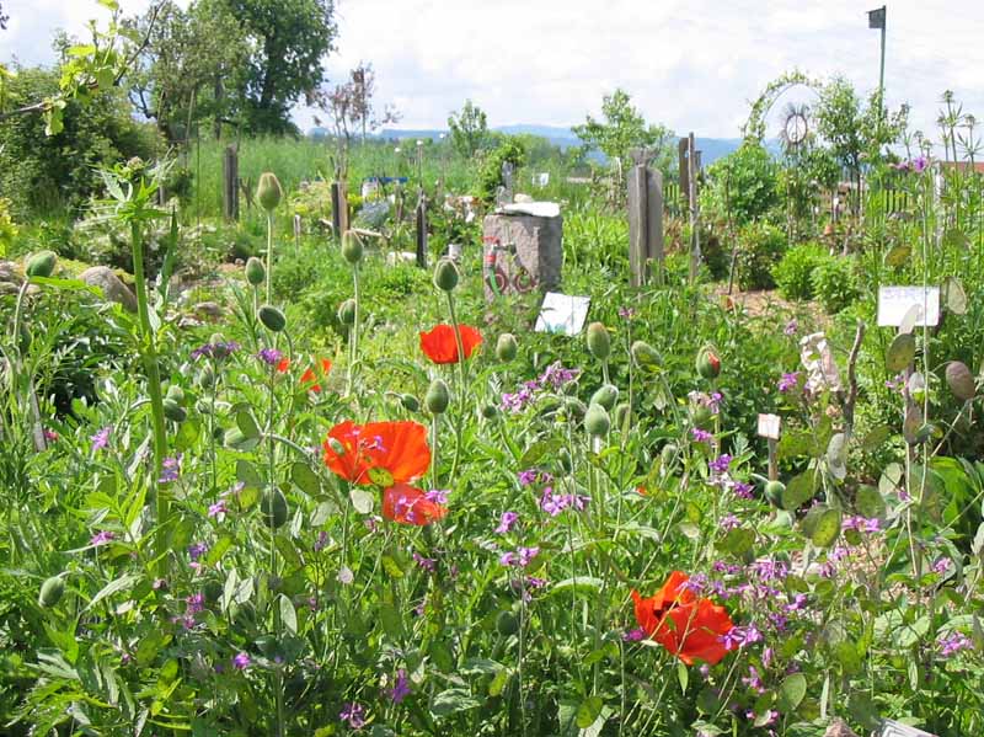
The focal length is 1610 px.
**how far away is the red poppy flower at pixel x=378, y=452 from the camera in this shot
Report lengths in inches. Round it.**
83 inches.

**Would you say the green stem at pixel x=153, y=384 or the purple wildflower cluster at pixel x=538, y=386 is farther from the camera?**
The purple wildflower cluster.

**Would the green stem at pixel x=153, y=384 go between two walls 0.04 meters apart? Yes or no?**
Yes.

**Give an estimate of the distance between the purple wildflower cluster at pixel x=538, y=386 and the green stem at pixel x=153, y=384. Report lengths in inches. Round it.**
26 inches.

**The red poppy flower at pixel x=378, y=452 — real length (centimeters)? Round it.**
14 centimeters.

